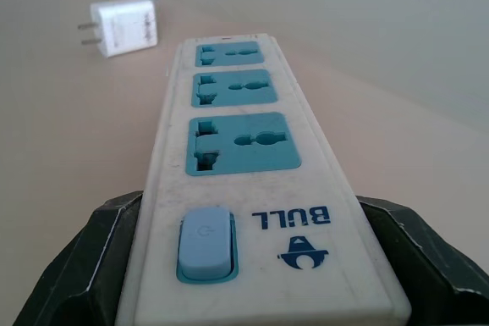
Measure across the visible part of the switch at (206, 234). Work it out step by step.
True span ~ 1.7 cm
Endpoints: (206, 207), (206, 283)
Span in the image = 283 - 207 = 76 px
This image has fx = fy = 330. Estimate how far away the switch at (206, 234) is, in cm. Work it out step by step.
Depth = focal length * true span / span in the image = 330 * 1.7 / 76 = 7.4 cm
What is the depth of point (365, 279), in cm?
6.5
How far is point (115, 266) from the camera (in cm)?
6.7
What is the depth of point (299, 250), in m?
0.07
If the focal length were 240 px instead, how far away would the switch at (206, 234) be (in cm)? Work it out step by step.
Depth = focal length * true span / span in the image = 240 * 1.7 / 76 = 5.4 cm
